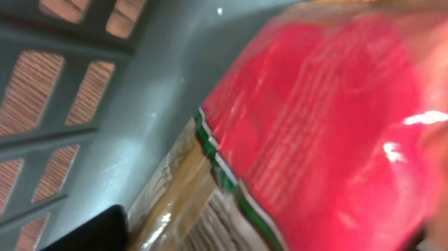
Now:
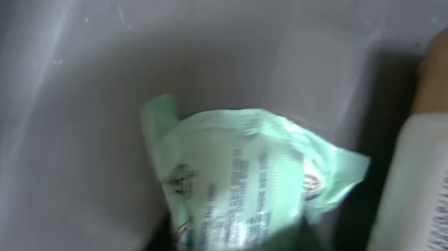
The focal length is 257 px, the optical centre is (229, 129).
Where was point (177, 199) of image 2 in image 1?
moved
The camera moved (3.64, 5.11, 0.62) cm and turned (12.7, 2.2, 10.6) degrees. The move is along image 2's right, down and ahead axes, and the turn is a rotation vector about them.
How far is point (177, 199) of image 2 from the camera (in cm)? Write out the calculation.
Same point in image 1: it moved, so can't triangulate
Depth ≈ 6.9 cm
